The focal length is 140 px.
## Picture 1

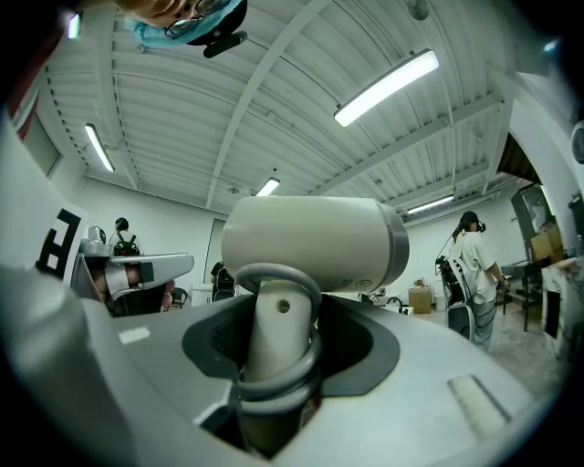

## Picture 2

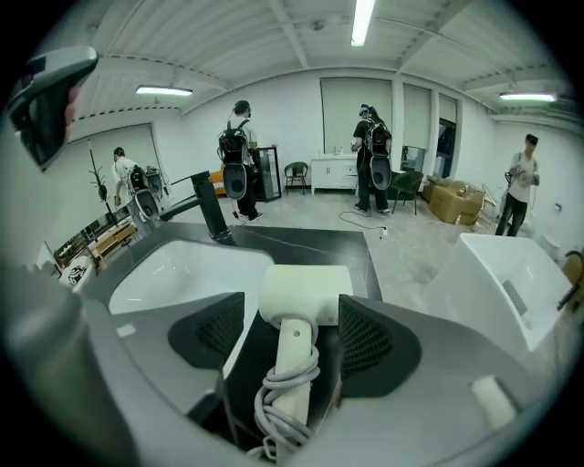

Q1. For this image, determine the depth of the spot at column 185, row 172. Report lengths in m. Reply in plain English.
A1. 3.71 m.

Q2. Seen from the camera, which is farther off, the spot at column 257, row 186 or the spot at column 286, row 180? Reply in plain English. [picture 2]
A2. The spot at column 286, row 180 is more distant.

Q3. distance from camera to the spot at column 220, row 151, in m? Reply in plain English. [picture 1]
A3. I'd estimate 1.67 m.

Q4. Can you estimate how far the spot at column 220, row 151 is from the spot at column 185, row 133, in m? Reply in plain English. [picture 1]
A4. Roughly 0.64 m in a straight line.

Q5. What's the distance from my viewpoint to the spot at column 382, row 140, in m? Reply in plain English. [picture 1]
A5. Roughly 1.60 m from the viewpoint.

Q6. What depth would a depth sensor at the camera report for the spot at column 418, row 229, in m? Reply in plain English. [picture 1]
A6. 3.32 m from the camera.

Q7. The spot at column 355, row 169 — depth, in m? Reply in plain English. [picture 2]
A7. Roughly 2.60 m.

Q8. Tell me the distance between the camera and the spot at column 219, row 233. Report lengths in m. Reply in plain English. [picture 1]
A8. Estimated at 3.61 m.

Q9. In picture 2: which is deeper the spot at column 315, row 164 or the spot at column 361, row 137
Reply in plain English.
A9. The spot at column 315, row 164, by depth.

